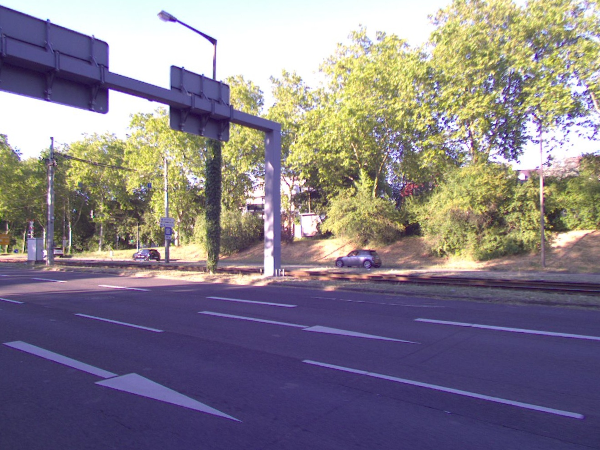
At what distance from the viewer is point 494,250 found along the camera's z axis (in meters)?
35.9

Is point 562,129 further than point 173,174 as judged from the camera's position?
No

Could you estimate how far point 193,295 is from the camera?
11460 millimetres

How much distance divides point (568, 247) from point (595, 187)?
649 centimetres

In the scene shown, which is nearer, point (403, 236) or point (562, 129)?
point (562, 129)

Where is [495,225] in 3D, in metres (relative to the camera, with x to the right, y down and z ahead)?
(15.30, 0.02, 36.91)

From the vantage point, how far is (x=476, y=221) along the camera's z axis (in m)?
35.5

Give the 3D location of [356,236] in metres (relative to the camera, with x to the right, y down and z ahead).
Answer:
(5.20, 1.07, 42.84)

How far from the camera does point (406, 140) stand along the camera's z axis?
46300 mm

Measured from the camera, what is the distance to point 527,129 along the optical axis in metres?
39.5

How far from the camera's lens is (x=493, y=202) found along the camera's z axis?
117 ft

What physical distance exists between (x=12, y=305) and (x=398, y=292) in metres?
9.19

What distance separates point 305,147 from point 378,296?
110ft

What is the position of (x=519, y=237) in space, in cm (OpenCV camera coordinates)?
(1633, 93, 3516)

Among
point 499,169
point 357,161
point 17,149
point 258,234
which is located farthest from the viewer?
point 17,149

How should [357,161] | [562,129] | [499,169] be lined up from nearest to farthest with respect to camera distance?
[499,169]
[562,129]
[357,161]

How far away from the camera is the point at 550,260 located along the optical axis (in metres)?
32.0

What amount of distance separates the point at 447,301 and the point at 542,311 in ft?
6.18

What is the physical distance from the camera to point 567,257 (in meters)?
32.2

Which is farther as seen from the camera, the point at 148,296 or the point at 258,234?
the point at 258,234

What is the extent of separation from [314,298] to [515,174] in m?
30.8

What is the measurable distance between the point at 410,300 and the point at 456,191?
2786 centimetres

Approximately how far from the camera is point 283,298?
426 inches
